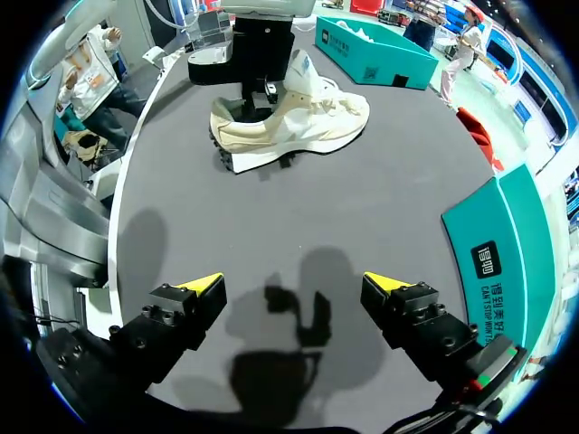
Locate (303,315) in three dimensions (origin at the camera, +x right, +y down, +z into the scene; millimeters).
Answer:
(13, 139, 222)

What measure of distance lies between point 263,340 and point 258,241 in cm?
13.9

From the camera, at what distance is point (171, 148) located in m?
0.338

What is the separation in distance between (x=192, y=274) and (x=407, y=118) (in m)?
0.549

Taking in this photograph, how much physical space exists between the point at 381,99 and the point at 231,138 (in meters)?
0.398

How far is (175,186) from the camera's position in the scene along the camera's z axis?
0.983 ft

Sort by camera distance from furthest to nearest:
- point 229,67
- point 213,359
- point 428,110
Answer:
1. point 428,110
2. point 213,359
3. point 229,67

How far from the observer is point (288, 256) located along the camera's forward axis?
0.832 ft

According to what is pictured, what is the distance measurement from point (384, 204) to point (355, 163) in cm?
8.8

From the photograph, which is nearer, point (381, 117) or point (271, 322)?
point (271, 322)

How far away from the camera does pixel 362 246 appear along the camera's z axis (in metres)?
0.258

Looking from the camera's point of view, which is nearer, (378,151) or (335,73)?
(378,151)

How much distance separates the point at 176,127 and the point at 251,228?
327 mm

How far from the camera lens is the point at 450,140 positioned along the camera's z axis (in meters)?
0.357

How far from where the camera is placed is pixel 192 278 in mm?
238

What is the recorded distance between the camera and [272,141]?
266mm

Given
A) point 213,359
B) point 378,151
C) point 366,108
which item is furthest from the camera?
point 378,151

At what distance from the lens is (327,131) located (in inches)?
11.28

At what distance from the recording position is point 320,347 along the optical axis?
0.664 ft

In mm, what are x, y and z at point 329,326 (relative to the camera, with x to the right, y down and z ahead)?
(47, 156, 214)

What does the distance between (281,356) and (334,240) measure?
179mm

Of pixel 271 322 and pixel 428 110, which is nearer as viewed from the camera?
pixel 271 322

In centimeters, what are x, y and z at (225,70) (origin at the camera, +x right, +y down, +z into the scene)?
(-7.4, -15.0, 15.9)
